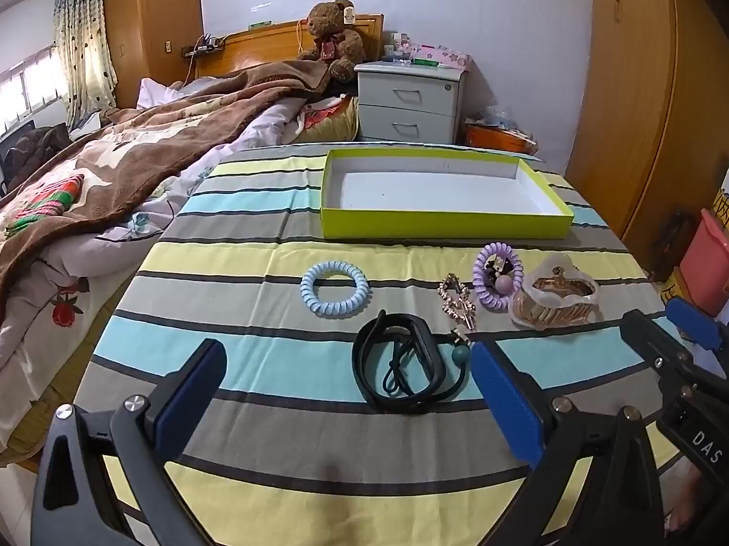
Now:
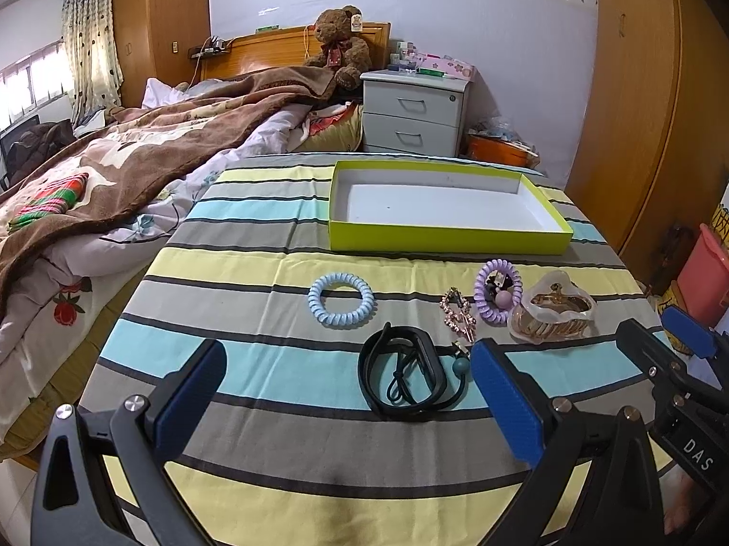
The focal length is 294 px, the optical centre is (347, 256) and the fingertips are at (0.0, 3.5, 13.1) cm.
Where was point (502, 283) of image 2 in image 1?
[501, 267]
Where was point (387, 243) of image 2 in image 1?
[381, 229]
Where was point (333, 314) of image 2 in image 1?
[326, 303]
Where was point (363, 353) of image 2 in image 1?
[358, 343]
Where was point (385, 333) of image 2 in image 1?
[380, 321]
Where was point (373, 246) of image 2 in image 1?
[368, 233]
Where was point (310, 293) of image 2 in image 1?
[303, 282]
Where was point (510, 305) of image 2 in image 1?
[510, 290]
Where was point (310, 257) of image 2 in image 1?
[303, 246]
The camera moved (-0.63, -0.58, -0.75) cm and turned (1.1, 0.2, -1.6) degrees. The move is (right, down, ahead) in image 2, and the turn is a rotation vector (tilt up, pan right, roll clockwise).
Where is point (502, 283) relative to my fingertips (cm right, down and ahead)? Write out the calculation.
Same point in image 1: (501, 267)
Lens distortion: too large to triangulate
Depth ≈ 22.8 cm
Right of the camera ≈ 13.4 cm
Down from the camera ≈ 2.3 cm
From the fingertips = (right, down, depth) − fingertips = (13.4, 2.3, 22.8) − (0.0, 3.5, 13.1) = (13.4, -1.2, 9.7) cm
Between the fingers? no
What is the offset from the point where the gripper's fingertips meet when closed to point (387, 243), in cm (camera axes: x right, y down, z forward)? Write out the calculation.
Same point in image 1: (381, 229)
Lens distortion: small
Corrected for the turn = (381, 229) rotated by (-1.1, -0.2, 1.6) degrees = (381, 236)
Parallax in y = 236 − 243 = -7 px, too small to triangulate
Depth ≈ 27.3 cm
Right of the camera = (x − centre x) × depth ÷ focal length = (387 − 347) × 27.3 ÷ 294 = 3.7 cm
Down from the camera = (y − centre y) × depth ÷ focal length = (243 − 256) × 27.3 ÷ 294 = -1.2 cm
From the fingertips = (right, down, depth) − fingertips = (3.7, -1.2, 27.3) − (0.0, 3.5, 13.1) = (3.7, -4.7, 14.2) cm
Between the fingers? no
